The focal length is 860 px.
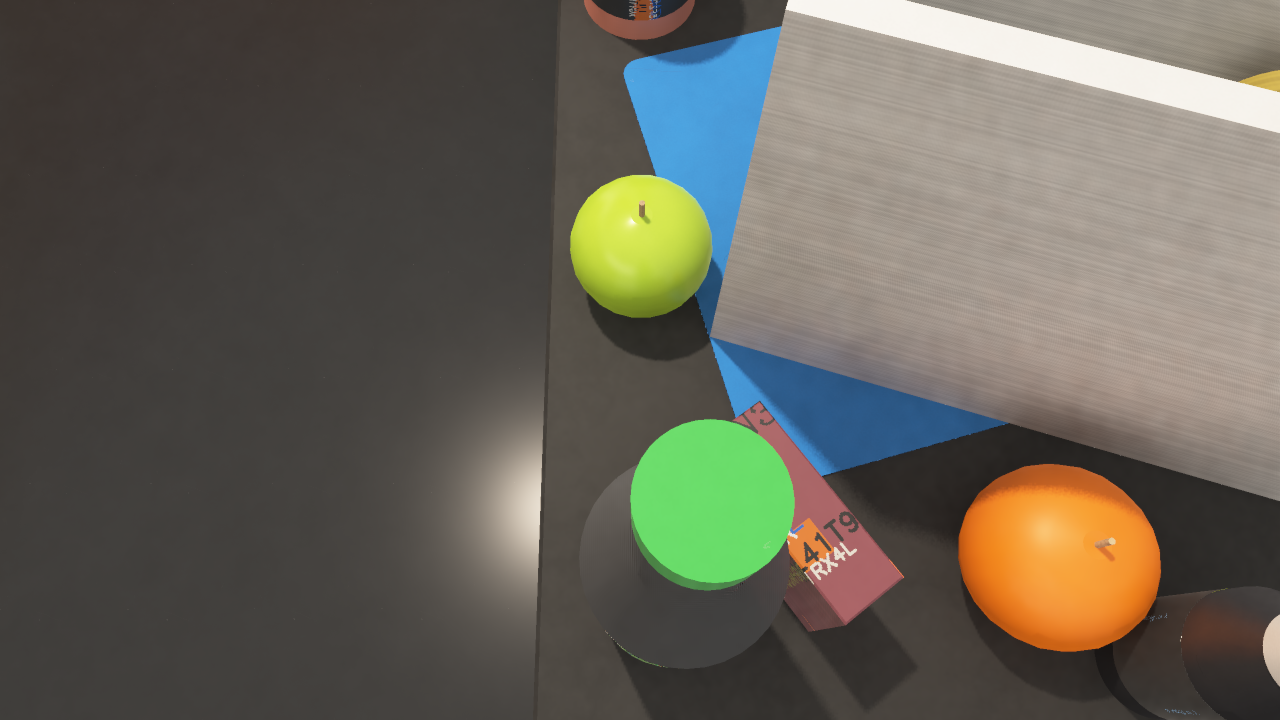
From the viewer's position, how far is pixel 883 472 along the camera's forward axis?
0.39 m

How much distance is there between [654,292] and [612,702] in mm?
174

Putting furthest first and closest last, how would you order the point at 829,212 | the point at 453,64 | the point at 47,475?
the point at 453,64
the point at 47,475
the point at 829,212

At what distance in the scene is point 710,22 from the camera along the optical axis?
18.77 inches

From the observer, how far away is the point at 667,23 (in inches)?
18.35

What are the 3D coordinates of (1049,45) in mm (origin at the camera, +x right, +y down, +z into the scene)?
(97, -74, 203)

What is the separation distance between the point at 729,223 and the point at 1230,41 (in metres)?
0.24

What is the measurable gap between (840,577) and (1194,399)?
15.2 centimetres

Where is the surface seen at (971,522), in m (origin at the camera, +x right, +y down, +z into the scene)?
(0.134, 0.066, 0.348)

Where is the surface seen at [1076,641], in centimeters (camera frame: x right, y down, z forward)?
(16.4, 10.6, 32.4)

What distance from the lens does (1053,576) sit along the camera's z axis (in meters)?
0.32

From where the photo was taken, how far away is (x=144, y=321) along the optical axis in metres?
1.25

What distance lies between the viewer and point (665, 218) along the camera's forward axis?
36.9 cm

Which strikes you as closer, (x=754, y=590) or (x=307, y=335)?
(x=754, y=590)

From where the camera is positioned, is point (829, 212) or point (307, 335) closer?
point (829, 212)

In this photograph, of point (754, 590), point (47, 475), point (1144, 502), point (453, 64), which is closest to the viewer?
point (754, 590)

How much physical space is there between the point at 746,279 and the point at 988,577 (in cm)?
14.9

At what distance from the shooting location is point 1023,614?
0.33 metres

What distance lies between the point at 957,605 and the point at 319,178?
121.2cm

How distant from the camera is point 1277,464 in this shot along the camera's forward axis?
1.165ft

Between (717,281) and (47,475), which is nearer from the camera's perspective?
(717,281)

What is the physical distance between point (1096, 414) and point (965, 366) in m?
0.06

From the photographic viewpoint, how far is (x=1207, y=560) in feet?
1.25
